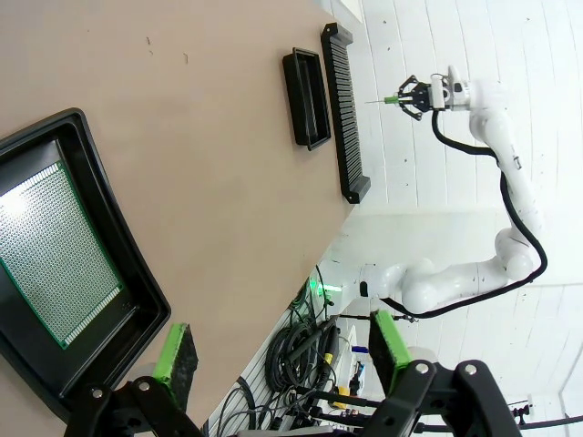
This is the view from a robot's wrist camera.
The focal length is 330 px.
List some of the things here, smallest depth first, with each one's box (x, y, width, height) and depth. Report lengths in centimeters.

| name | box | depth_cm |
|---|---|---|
| green perforated circuit board | [0, 161, 122, 188] | 19.0 |
| black plastic tray | [0, 108, 170, 314] | 22.8 |
| black plastic tray | [282, 47, 49, 103] | 60.0 |
| black slotted rack | [321, 23, 50, 181] | 75.3 |
| coiled black cable | [265, 321, 51, 71] | 80.2 |

